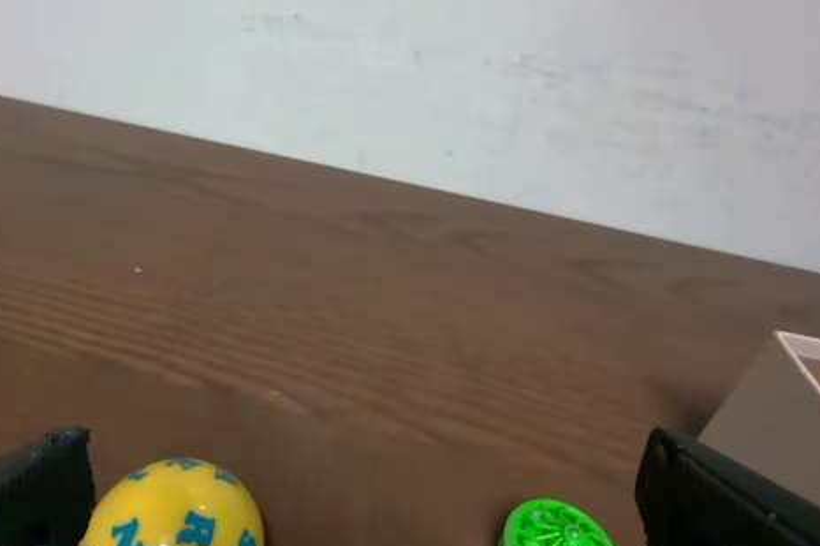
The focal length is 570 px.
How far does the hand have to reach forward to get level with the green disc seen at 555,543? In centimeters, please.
roughly 9 centimeters
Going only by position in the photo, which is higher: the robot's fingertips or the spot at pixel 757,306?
the spot at pixel 757,306
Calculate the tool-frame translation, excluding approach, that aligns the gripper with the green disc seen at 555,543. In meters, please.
right: 0.09 meters; down: 0.15 meters
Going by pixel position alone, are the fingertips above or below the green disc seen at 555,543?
above
